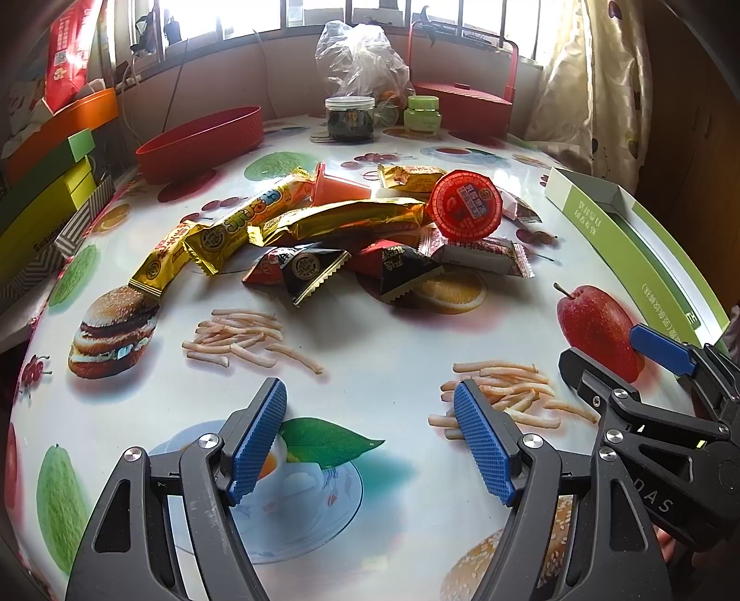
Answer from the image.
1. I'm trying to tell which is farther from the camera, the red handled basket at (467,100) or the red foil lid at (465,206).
The red handled basket is the farther one.
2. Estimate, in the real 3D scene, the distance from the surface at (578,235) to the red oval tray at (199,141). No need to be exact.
About 44 centimeters.
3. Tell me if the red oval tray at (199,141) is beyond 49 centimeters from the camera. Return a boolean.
False
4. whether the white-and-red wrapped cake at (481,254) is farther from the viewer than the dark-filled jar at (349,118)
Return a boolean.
False
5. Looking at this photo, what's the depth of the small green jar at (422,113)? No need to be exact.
I'd estimate 35 centimeters.
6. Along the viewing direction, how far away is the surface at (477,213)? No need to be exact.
Looks like 16 centimeters.
